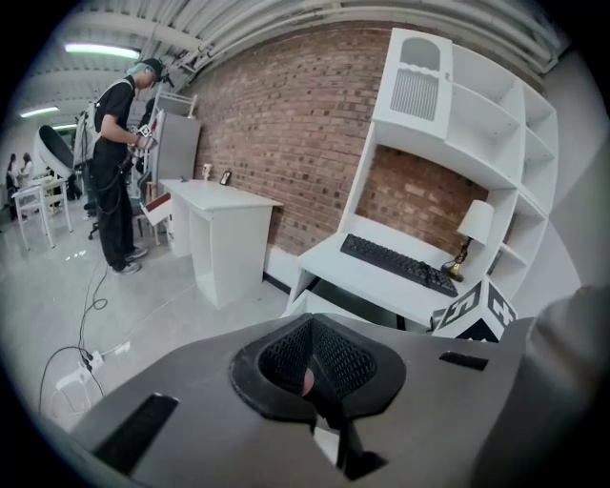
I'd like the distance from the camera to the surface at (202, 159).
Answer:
149.1cm.
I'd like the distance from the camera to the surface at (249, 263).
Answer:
103.0cm.
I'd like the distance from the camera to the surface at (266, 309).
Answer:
105.1cm.
